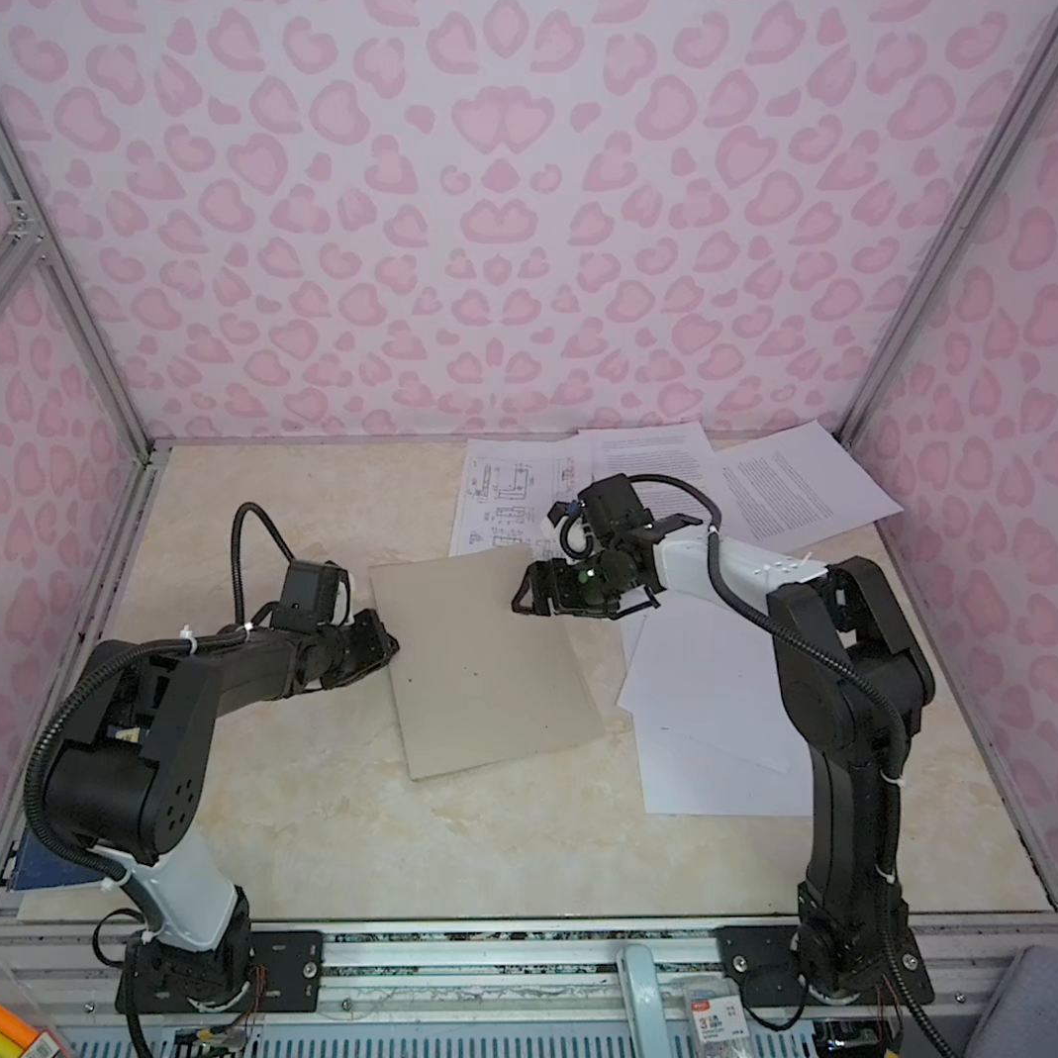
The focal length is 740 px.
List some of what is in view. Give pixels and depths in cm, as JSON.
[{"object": "aluminium base rail", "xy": [426, 986], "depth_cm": 74.0}, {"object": "grey foam roll", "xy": [1045, 1001], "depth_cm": 70.0}, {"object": "right printed text sheet", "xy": [798, 486], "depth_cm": 117.0}]
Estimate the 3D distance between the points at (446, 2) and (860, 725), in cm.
80.7
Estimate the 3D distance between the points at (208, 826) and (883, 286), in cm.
113.7
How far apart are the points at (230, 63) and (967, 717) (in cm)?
121.7
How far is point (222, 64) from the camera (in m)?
0.843
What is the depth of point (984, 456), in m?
0.967
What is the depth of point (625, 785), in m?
0.871
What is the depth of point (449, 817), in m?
0.849
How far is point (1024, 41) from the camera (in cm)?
81.8
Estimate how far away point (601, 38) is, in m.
0.831
